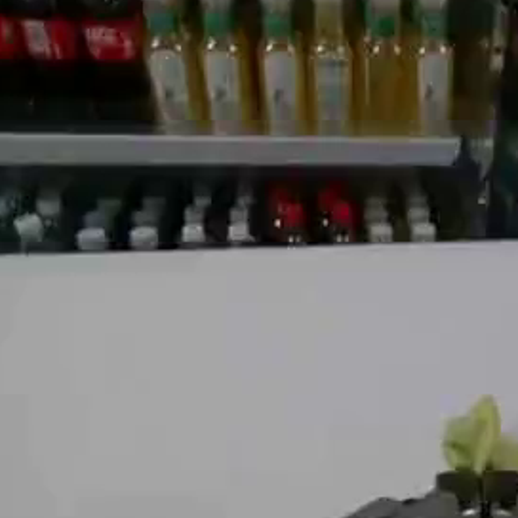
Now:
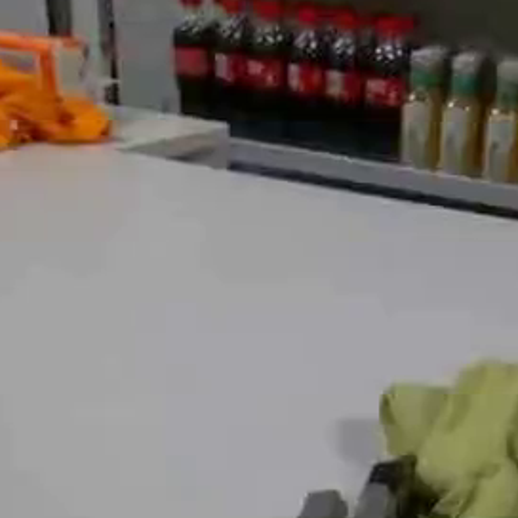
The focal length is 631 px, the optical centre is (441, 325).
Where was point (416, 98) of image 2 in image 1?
[160, 45]
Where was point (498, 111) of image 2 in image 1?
[272, 48]
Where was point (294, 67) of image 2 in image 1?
out of view
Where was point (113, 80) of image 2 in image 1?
out of view
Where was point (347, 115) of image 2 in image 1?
[67, 79]
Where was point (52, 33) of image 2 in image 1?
out of view
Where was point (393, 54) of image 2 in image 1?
out of view
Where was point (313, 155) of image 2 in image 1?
[37, 140]
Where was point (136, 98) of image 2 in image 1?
out of view
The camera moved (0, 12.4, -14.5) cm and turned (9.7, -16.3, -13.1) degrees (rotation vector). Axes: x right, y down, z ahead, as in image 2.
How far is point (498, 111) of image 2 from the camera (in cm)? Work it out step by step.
Same point in image 1: (272, 48)
Lens distortion: small
Without the rotation = (272, 48) rotated by (-9.7, 16.3, 13.1) degrees = (508, 163)
Parallax in y = 163 − 111 = 52 px
Pixels from centre = 163 − 325 = -162 px
Depth = (focal length × move down − pixels from centre × move ahead) ÷ parallax = (631 × 12.4 − (-162) × (-14.5)) ÷ 52 = (7824.4 − 2349) ÷ 52 = 5475.4 ÷ 52 = 105.3 cm
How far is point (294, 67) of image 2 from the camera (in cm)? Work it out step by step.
Same point in image 1: out of view, so can't triangulate
Depth ≈ 109.1 cm
